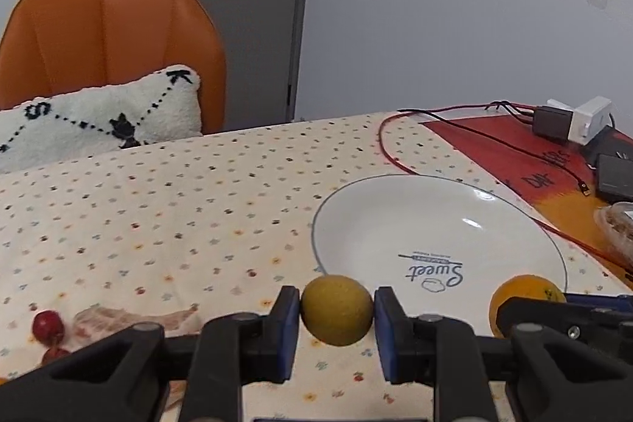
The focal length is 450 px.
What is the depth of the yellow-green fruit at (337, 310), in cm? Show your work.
True size ≈ 2.2 cm
Edge pixels: (337, 275), (337, 345)
Apparent size = 345 − 275 = 70 px
Distance = focal length × true size / apparent size = 450 × 2.2 / 70 = 14.1 cm
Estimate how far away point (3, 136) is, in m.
0.592
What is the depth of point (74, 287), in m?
0.301
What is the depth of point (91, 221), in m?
0.370
